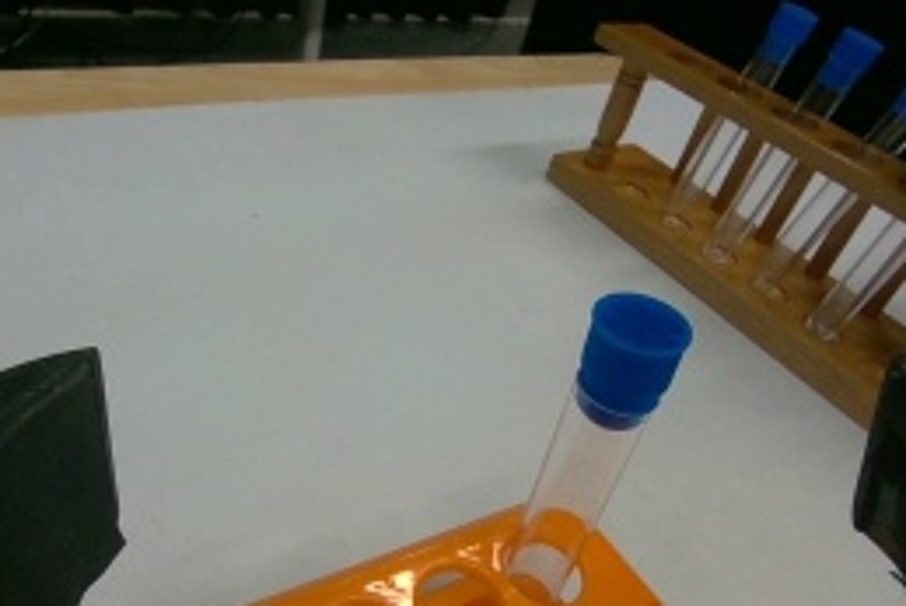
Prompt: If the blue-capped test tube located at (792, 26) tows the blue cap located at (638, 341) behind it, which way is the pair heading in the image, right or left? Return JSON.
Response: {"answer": "right"}

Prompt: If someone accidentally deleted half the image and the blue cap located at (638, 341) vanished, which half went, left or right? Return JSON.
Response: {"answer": "right"}

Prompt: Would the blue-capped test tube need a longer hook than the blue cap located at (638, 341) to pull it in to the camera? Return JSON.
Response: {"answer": "yes"}

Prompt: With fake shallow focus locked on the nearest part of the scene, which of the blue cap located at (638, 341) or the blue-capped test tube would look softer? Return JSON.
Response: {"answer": "the blue-capped test tube"}

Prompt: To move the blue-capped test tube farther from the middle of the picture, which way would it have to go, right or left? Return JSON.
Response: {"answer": "right"}

